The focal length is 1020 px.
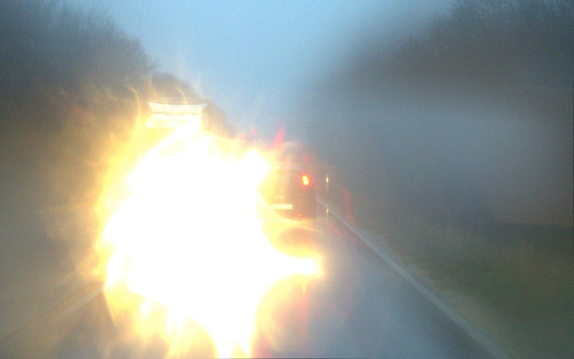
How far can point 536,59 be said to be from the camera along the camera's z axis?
33183mm

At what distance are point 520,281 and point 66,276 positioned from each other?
5.89 m

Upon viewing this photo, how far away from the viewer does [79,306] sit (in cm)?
1067

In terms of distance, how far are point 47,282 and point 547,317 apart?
6201 millimetres

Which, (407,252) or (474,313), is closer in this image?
(474,313)

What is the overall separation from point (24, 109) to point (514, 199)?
22165 mm

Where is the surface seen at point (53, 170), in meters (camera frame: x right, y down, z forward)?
(-10.24, -0.22, 45.33)

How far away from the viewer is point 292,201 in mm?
23216

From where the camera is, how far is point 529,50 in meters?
35.4

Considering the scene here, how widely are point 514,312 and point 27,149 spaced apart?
33.7 m

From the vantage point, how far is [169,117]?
4111cm

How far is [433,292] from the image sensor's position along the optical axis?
12039mm

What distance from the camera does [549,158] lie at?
26816mm

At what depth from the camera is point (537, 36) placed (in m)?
34.7

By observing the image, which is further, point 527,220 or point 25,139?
point 25,139

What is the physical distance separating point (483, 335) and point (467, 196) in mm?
30886

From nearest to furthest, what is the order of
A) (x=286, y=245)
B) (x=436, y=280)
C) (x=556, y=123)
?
(x=436, y=280) → (x=286, y=245) → (x=556, y=123)

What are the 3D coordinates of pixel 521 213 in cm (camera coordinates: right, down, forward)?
(695, 109, 3013)

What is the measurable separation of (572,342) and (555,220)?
19.0 metres

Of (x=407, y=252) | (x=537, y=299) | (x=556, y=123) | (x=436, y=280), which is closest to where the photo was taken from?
(x=537, y=299)

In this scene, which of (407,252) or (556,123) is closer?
(407,252)

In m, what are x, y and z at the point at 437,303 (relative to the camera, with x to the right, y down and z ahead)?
(1.68, 1.40, 11.29)

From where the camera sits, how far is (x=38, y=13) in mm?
37372
